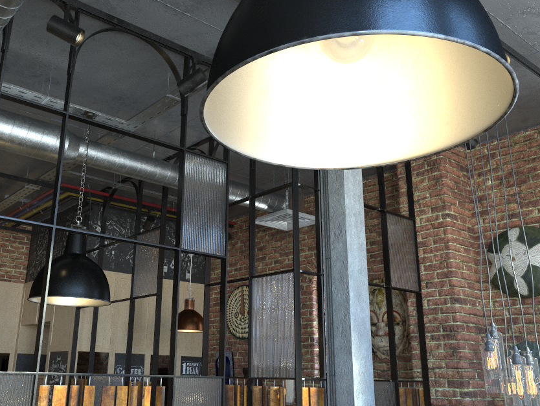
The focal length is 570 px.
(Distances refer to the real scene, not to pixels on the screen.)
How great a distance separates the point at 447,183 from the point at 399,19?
4.10 m

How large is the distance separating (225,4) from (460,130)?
2.20 m

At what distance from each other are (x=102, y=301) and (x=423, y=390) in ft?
8.16

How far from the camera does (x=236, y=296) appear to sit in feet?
22.1

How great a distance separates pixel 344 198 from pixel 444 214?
1158 mm

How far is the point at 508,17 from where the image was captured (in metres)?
3.23

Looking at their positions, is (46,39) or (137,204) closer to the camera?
(46,39)

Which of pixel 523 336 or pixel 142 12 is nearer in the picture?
pixel 142 12

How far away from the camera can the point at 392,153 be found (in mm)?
1235

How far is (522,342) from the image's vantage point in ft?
14.0

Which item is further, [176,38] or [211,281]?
[211,281]

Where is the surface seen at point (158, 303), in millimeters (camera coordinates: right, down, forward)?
(-944, 853, 4823)

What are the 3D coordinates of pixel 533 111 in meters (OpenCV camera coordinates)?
(1.93, -0.67, 4.37)

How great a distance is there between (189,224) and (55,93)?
1590 mm

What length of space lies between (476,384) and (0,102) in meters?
4.06

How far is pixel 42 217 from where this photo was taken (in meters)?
7.14

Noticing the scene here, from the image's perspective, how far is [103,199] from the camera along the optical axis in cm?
582

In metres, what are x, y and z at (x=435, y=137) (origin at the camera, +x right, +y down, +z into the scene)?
(0.33, -0.13, 1.18)

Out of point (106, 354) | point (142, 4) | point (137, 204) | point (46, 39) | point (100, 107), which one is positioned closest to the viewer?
point (142, 4)

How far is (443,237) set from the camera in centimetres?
458

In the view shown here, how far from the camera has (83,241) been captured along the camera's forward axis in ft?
12.1

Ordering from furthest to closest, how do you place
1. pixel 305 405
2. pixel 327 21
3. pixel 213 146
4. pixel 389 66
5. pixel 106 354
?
1. pixel 106 354
2. pixel 213 146
3. pixel 305 405
4. pixel 389 66
5. pixel 327 21

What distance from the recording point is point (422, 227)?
474cm
